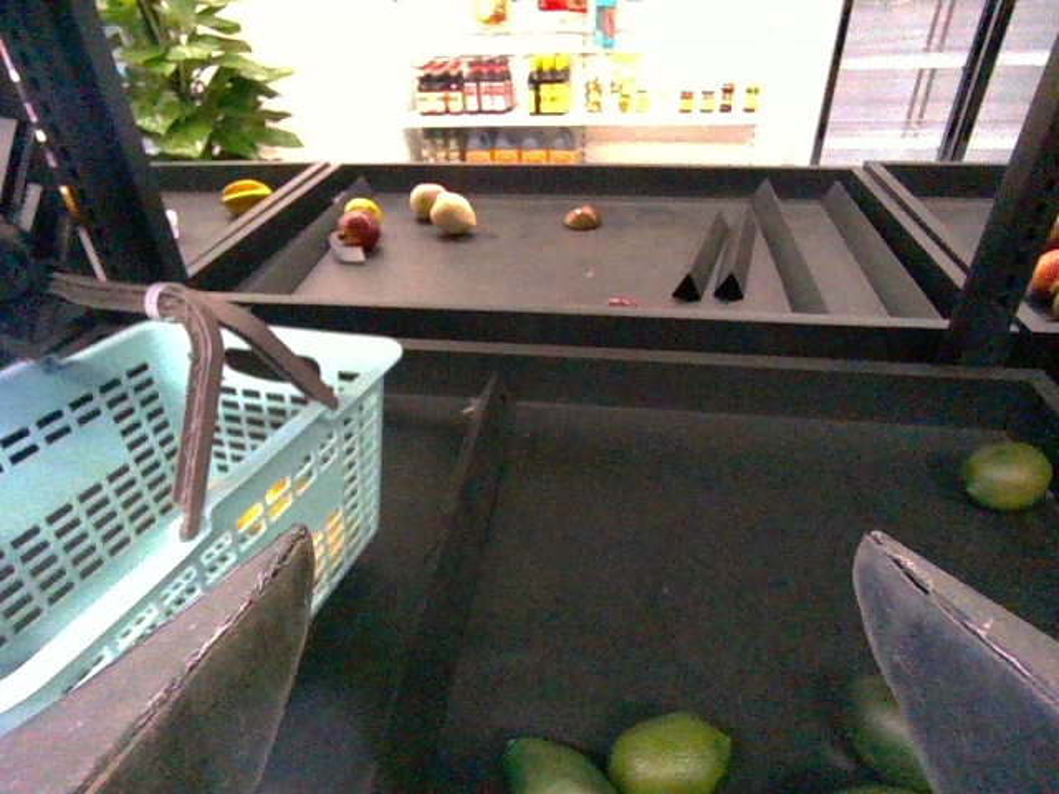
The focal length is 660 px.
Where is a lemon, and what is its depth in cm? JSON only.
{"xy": [674, 753], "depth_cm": 42.1}
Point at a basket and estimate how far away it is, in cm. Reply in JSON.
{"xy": [96, 566], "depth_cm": 56.7}
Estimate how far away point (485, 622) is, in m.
0.578
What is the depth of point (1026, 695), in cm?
7.0
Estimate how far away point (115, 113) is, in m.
0.795
